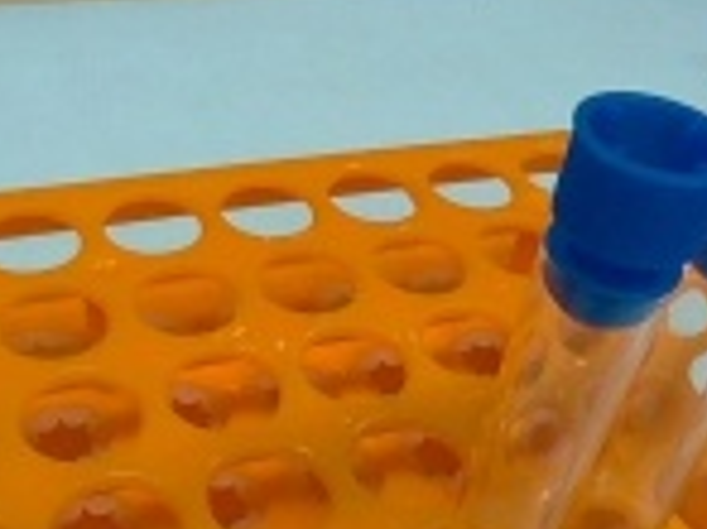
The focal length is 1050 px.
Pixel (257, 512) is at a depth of 154 mm.
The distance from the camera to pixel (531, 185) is 225 mm.
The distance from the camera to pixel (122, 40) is 353 mm.
